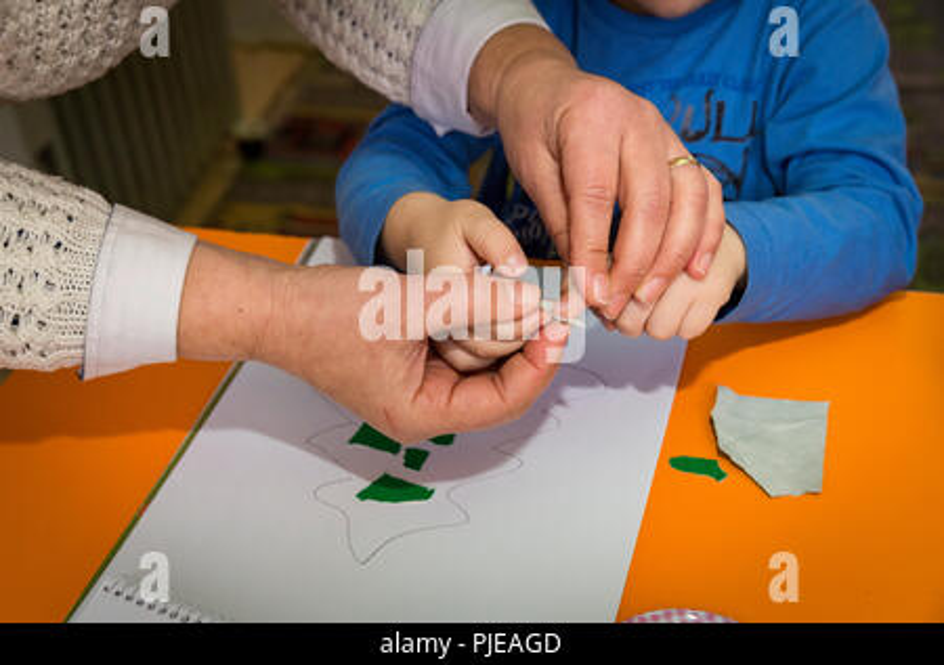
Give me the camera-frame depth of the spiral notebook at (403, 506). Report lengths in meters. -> 0.748
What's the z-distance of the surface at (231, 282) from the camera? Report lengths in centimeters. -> 70.7
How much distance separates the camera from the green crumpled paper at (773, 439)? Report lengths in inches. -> 30.4
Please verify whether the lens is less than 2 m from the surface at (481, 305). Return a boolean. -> true
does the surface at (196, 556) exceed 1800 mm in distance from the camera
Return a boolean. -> false
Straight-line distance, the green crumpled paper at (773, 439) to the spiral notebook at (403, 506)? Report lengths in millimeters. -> 206
